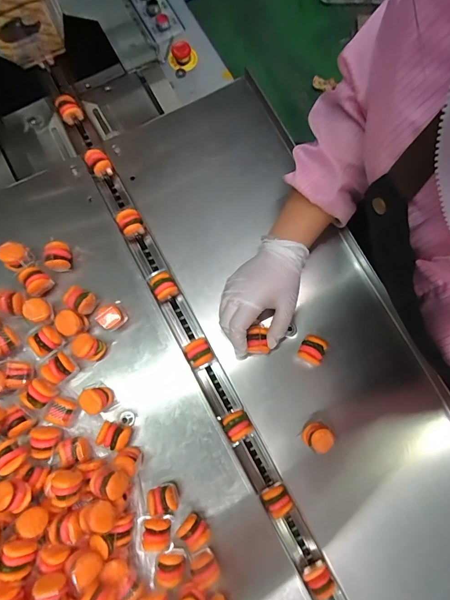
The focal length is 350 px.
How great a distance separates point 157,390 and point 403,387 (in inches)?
12.91

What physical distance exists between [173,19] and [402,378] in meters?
0.838

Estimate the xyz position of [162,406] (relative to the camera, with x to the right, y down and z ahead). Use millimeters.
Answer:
(-77, 137, 444)

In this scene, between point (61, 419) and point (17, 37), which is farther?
point (17, 37)

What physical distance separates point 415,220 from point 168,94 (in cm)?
48.9

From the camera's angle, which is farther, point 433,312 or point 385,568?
point 385,568

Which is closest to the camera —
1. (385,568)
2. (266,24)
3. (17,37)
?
(385,568)

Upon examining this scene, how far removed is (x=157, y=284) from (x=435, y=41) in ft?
1.194

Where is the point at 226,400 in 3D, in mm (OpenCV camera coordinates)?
(3, 139, 471)

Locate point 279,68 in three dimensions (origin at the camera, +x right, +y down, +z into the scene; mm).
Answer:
(261, -1049, 1675)

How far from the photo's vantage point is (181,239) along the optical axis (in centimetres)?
50.1

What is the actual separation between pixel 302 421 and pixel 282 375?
0.212 feet

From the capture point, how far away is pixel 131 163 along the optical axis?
0.524 metres

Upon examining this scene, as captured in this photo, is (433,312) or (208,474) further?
(208,474)

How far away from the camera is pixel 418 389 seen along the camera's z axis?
1.464ft

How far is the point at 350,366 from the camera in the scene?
17.80 inches

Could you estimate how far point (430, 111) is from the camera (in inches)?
9.48

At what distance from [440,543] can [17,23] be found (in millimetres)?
797

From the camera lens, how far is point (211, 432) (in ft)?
1.404

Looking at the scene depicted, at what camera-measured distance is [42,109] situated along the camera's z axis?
57.0 cm

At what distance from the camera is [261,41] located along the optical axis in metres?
1.661

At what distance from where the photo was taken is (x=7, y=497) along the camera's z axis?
0.363 m

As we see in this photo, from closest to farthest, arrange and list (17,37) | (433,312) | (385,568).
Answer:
(433,312) → (385,568) → (17,37)
